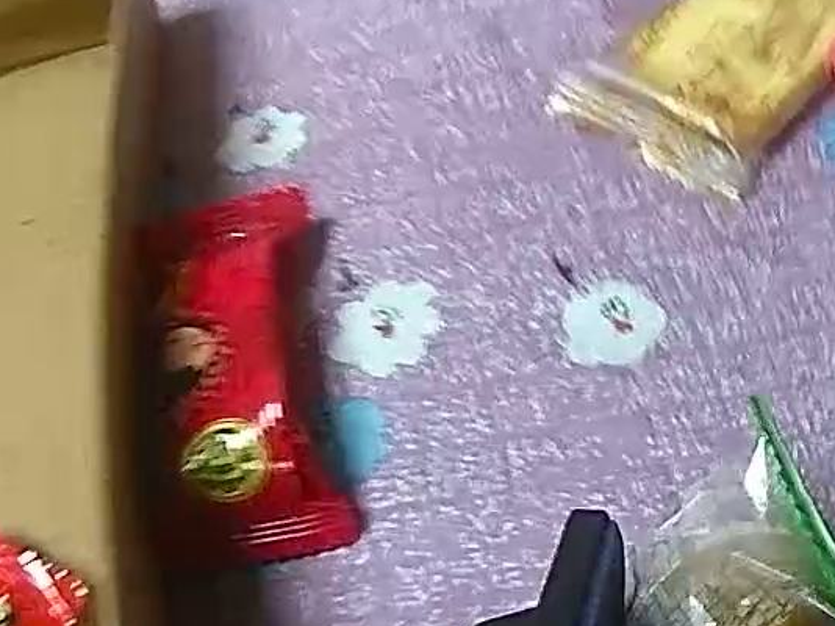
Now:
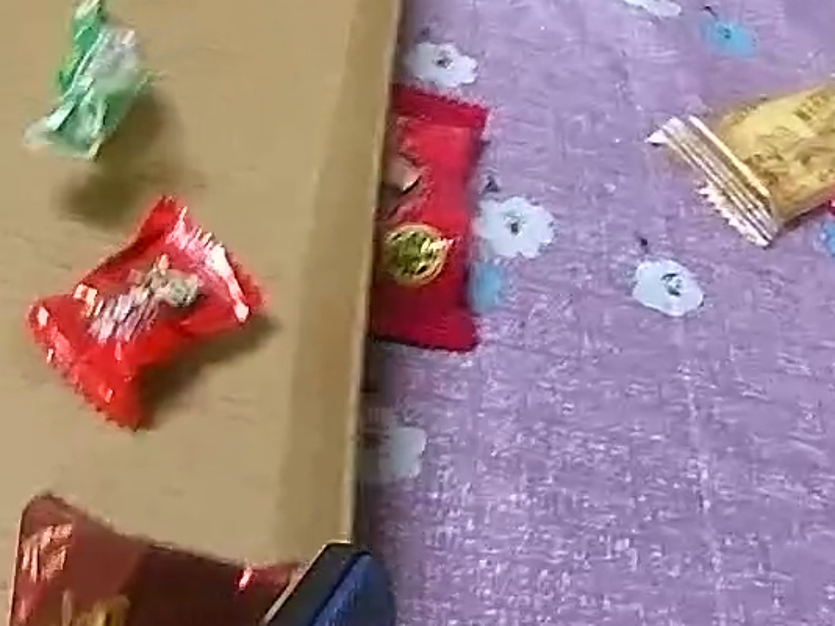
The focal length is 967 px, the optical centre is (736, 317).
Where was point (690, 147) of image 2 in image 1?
[600, 104]
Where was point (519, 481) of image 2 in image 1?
out of view
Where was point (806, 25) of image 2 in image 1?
out of view
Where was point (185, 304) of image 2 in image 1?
out of view
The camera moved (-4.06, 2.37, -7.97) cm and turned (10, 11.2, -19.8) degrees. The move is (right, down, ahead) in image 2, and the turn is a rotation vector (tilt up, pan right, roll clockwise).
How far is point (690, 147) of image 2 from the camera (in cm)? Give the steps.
In image 1: (600, 104)
Lens distortion: small
Without the rotation = (600, 104) rotated by (-10, -11.2, 19.8) degrees = (463, 202)
Disparity in x = 463 - 690 = -227 px
Pixels from centre = 463 - 736 = -273 px
Depth = (focal length * move right - pixels from centre * move ahead) / disparity = (967 * (-4.06) - (-273) * (-7.97)) / (-227) = (-3926.02 - 2175.81) / (-227) = -6101.83 / (-227) = 26.9 cm
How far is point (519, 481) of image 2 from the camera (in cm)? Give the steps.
In image 1: out of view, so can't triangulate
Depth ≈ 18.8 cm
